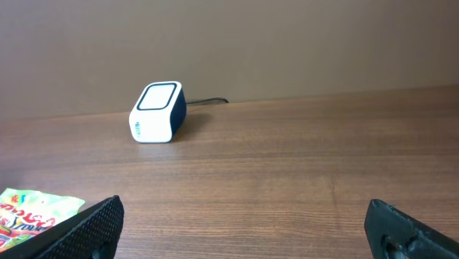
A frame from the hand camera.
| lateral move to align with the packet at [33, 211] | 28.0 centimetres to the left |
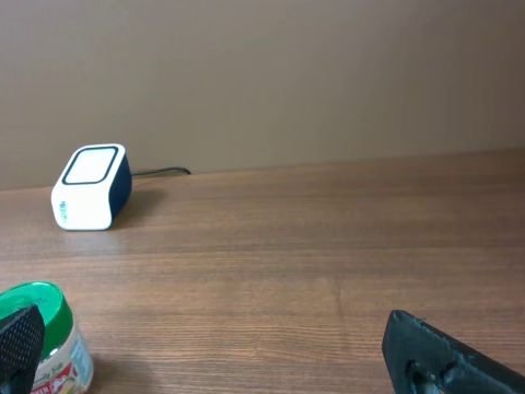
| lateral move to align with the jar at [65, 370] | 10.1 centimetres to the left |
